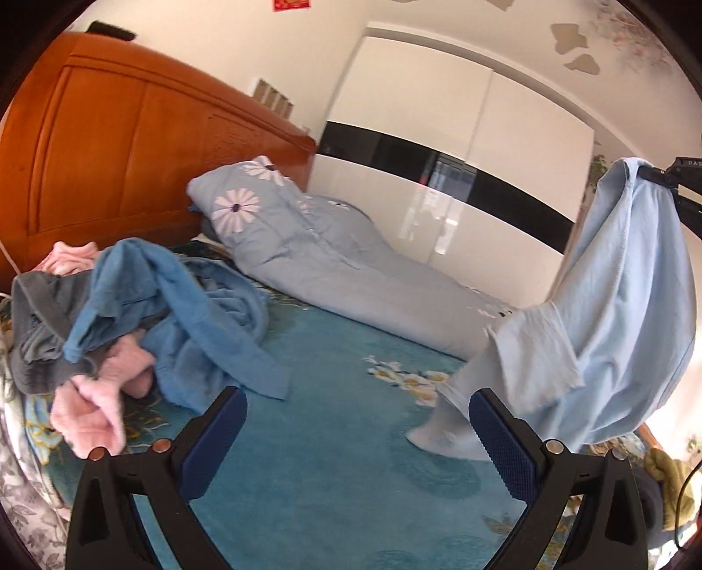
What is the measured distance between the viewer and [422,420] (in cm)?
43.0

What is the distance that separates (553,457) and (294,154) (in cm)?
159.8

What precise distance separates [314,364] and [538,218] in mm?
2021

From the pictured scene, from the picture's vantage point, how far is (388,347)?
63.5 centimetres

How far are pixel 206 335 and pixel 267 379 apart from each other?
11.6 cm

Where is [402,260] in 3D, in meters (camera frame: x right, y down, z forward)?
(0.269, -0.280, 1.517)

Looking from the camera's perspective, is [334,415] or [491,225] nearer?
[334,415]

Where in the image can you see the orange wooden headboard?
(109, 144)

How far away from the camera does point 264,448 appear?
28.1 cm

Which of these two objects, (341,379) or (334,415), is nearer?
(334,415)

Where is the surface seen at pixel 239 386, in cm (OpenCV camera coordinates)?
(-16.8, 11.2, 35.5)

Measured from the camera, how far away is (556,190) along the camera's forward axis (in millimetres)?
1506

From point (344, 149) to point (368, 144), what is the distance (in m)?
0.189

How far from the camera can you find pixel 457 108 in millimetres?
1483

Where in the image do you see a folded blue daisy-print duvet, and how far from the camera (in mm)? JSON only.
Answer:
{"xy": [329, 254], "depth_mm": 948}

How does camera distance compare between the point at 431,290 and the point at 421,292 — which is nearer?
the point at 421,292

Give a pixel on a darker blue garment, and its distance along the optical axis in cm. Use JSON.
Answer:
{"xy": [176, 307], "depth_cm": 33.3}

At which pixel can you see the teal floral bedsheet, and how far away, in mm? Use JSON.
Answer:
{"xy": [342, 473], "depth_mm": 285}

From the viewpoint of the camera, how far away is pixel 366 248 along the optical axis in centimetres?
129.2

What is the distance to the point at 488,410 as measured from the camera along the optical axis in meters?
0.087

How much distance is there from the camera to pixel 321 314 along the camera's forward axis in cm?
68.6
